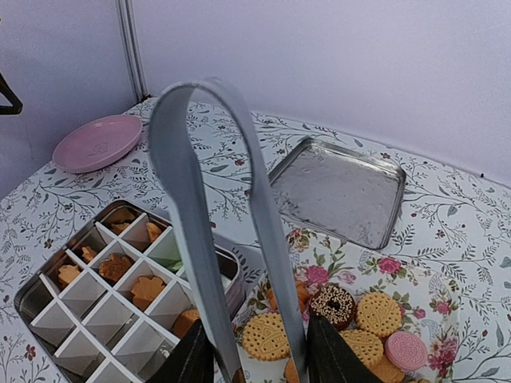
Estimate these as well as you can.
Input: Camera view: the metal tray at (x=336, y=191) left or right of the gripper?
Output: right
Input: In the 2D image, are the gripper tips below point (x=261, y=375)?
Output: no
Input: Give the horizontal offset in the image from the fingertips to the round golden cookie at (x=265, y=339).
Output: right by 7 mm
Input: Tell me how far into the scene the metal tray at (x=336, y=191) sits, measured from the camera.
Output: 373 mm
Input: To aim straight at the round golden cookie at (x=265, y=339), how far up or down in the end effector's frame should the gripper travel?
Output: down by 122 mm
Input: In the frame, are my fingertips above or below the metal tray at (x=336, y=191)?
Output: below
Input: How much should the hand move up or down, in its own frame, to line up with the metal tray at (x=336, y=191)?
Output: down by 73 mm
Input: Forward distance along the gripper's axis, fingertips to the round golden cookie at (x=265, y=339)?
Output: 75 mm
